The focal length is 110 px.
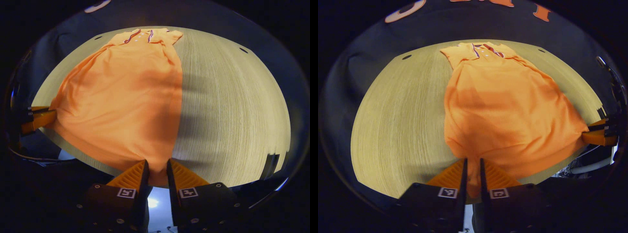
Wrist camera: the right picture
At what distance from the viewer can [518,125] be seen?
0.166 metres

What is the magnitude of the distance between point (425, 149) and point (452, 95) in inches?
5.03

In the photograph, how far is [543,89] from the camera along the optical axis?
21.1 centimetres

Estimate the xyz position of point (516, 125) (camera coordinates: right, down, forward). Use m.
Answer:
(0.074, 0.016, 0.167)

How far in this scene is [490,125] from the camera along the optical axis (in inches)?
6.65

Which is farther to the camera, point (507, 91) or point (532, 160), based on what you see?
point (507, 91)

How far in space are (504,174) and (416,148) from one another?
5.73 inches

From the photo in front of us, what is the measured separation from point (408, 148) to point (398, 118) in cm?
8.2

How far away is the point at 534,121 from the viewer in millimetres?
170

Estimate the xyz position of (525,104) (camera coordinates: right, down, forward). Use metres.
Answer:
(0.108, -0.029, 0.189)

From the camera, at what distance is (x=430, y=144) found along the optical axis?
0.518 feet

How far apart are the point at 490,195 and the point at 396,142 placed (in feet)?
0.632

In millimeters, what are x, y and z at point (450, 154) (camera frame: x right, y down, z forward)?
(-35, 67, 150)

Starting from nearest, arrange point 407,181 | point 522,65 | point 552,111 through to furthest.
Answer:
point 407,181 < point 552,111 < point 522,65

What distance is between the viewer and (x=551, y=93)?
204 millimetres

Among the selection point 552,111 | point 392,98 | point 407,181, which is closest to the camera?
point 407,181

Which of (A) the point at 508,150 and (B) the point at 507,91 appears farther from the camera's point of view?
(B) the point at 507,91

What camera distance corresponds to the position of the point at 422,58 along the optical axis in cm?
33.7

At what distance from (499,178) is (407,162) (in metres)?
0.154

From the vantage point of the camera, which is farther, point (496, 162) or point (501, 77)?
point (501, 77)

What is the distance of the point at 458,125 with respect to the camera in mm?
170

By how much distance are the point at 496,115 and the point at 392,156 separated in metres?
0.220

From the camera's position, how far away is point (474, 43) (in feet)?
1.302
